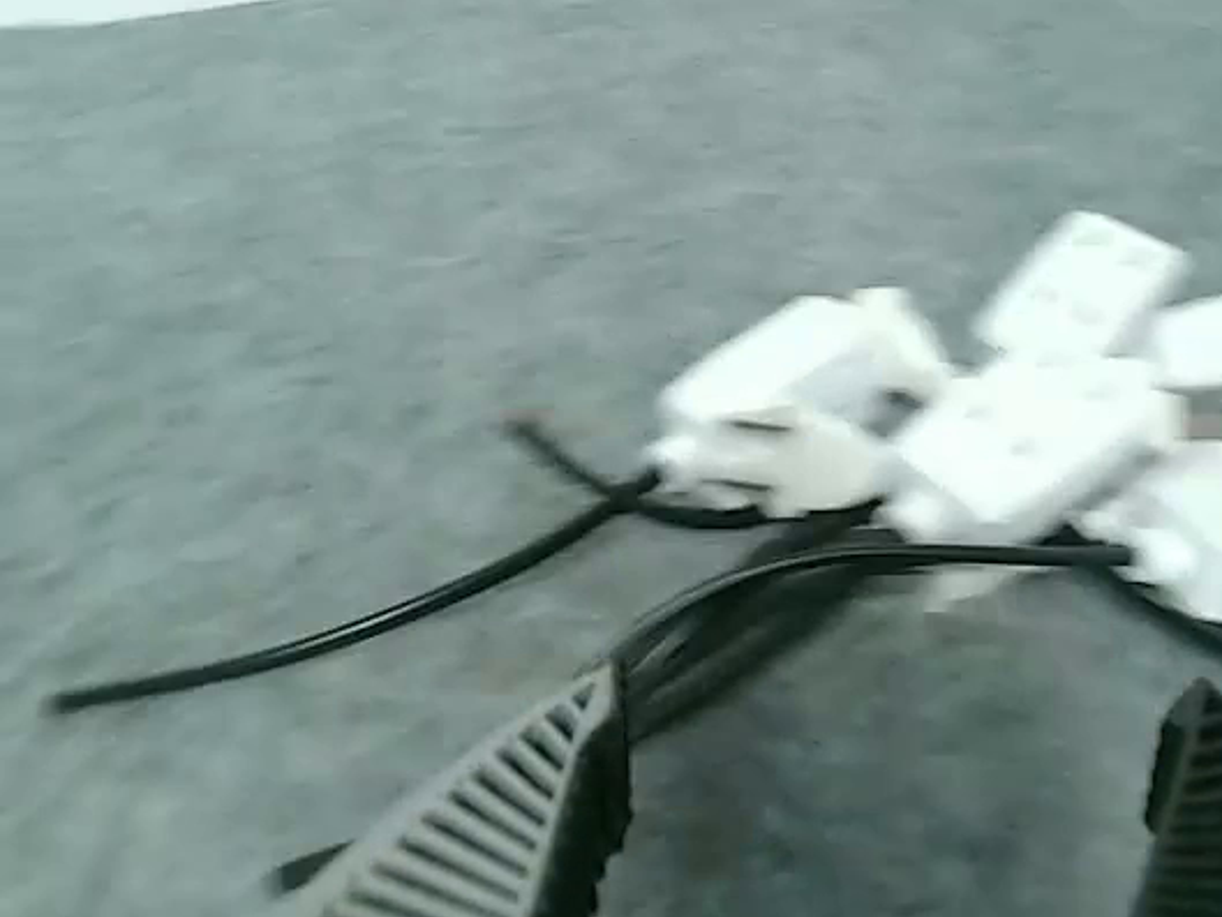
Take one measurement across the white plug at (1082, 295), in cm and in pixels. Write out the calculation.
Real size ≈ 2.9 cm
Edges: (1027, 257), (1141, 336)
Size in pixels = √((1141 − 1027)² + (336 − 257)²) = 139 px
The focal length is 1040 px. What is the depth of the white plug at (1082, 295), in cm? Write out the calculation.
Depth = focal length × real size / size in pixels = 1040 × 2.9 / 139 = 21.7 cm
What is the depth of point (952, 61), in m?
0.282
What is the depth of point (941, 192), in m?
0.253
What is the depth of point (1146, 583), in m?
0.190
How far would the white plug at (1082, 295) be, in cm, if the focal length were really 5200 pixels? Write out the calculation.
Depth = focal length × real size / size in pixels = 5200 × 2.9 / 139 = 108.5 cm
